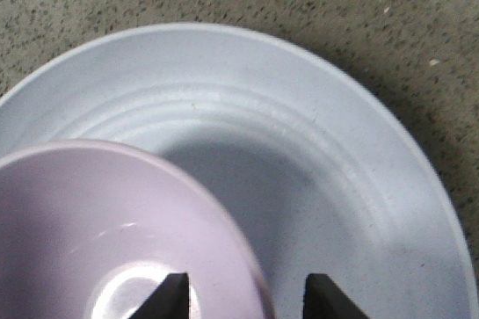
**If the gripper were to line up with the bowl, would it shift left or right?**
left

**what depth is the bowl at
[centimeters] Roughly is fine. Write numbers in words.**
sixteen centimetres

